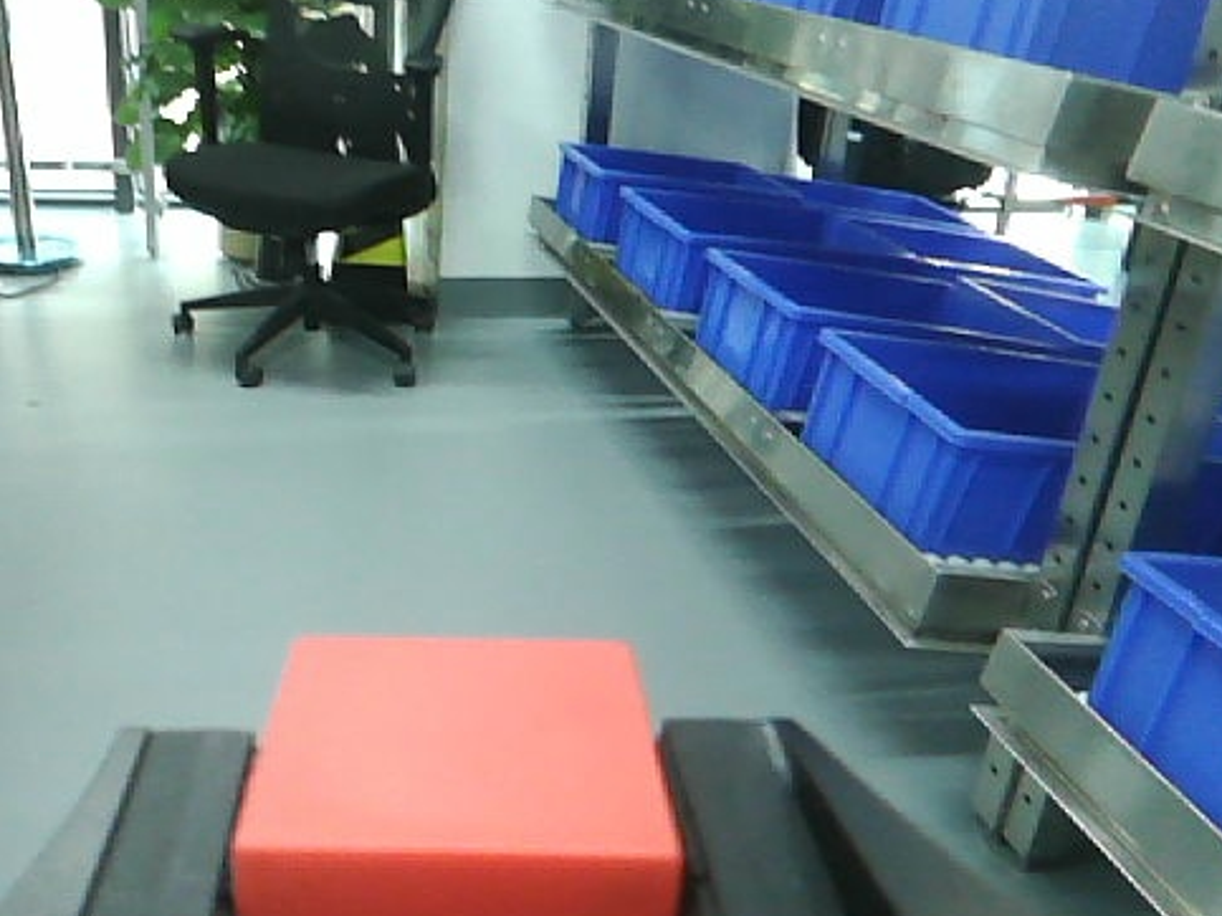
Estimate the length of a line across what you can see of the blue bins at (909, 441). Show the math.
Real size ≈ 34.3 cm
Opposite edges: (807, 425), (1069, 466)
Apparent size = √((1069 - 807)² + (466 - 425)²) = 265 px
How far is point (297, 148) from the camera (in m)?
3.112
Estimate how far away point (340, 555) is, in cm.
214.4
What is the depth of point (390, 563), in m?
2.124
